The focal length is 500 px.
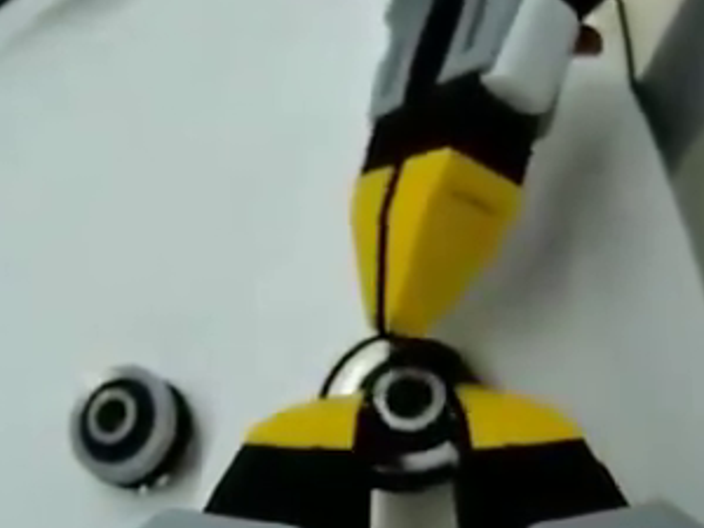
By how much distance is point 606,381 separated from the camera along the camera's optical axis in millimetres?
139

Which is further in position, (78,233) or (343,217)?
(78,233)

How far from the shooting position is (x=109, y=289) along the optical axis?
20.9cm

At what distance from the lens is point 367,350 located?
0.147 m

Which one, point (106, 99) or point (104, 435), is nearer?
point (104, 435)

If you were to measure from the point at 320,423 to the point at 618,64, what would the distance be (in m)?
0.254

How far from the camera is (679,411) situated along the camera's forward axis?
125mm

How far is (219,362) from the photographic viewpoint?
0.175 m

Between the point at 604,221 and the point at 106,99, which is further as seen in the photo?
the point at 106,99

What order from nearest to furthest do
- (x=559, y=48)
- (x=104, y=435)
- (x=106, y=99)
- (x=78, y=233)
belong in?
1. (x=559, y=48)
2. (x=104, y=435)
3. (x=78, y=233)
4. (x=106, y=99)

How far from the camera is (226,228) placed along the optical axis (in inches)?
8.57

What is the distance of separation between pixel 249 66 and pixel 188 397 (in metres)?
0.233

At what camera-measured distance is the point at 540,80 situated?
0.368 ft

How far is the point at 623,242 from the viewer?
0.553 ft

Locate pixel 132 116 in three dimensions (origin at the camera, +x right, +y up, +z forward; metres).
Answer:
(-0.152, 0.093, 0.307)

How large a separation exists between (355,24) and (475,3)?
0.745 feet

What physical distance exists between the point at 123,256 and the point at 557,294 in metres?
0.188

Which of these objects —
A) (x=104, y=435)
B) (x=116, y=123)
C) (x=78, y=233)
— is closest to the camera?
(x=104, y=435)

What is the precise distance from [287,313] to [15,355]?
5.40 inches

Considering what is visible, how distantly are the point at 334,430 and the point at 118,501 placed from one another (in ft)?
0.339

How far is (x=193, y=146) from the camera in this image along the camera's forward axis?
26.6cm

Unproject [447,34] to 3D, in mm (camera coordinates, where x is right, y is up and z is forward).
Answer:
(31, 75, 149)

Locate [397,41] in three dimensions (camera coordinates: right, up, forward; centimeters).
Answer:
(1.6, 7.9, 16.4)
